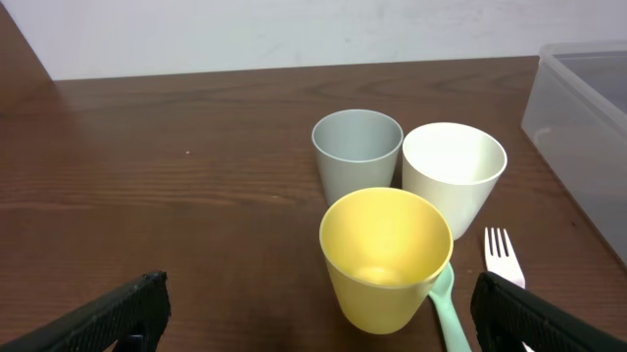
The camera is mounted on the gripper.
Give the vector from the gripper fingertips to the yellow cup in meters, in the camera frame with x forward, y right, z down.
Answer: (0.143, 0.054, 0.012)
